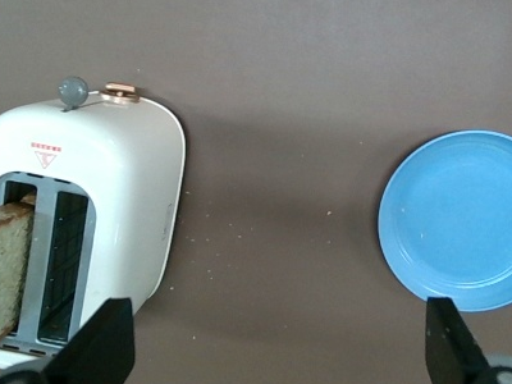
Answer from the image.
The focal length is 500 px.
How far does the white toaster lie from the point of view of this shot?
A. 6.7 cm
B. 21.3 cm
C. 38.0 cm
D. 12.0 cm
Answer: C.
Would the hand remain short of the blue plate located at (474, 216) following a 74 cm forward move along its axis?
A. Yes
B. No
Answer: B.
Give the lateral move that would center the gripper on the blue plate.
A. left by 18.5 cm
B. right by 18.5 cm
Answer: B.
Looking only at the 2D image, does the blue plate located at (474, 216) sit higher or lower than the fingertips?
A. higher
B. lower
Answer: A.
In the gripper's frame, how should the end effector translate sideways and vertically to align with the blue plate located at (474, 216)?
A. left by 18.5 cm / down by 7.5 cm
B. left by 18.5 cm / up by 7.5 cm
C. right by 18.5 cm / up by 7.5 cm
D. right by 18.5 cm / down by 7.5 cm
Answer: D.
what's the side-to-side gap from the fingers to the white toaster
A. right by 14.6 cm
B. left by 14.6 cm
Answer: B.
